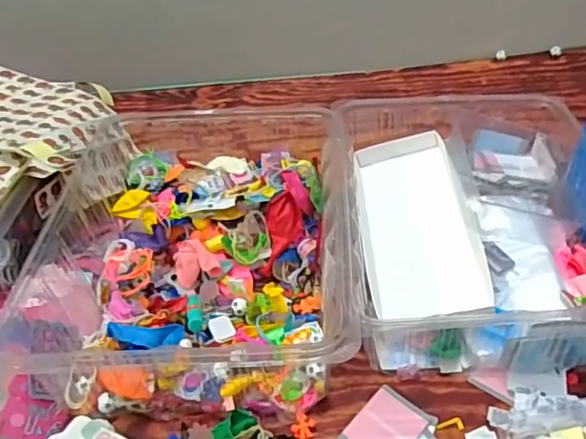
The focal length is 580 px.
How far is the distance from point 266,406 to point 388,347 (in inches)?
6.26

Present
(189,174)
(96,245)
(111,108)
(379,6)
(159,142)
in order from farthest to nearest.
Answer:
(379,6)
(159,142)
(111,108)
(189,174)
(96,245)

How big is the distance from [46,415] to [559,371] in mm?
568

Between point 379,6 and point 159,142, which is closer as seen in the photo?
point 159,142

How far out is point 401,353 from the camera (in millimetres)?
683

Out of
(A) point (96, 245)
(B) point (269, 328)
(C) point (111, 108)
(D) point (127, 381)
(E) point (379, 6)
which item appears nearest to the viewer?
(D) point (127, 381)

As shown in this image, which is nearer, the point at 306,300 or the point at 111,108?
the point at 306,300

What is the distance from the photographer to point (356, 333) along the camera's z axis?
21.51 inches

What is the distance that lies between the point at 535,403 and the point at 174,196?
1.724 ft

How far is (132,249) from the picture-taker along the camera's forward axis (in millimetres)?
753

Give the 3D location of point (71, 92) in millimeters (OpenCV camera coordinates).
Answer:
(-360, -207, 965)

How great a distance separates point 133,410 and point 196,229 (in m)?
0.260

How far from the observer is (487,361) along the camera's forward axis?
644mm

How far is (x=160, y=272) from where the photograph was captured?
775mm

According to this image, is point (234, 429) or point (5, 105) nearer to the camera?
point (234, 429)

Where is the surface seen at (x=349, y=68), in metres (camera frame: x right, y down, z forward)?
(0.130, -0.343, 1.325)

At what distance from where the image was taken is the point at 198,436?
62.2cm

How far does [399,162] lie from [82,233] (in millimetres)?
476

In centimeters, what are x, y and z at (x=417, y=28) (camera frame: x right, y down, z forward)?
(27.9, -42.7, 129.6)

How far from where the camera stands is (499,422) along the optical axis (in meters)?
0.611

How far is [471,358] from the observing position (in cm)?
65.6

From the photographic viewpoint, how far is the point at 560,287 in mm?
689

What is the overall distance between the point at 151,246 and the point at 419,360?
14.66 inches
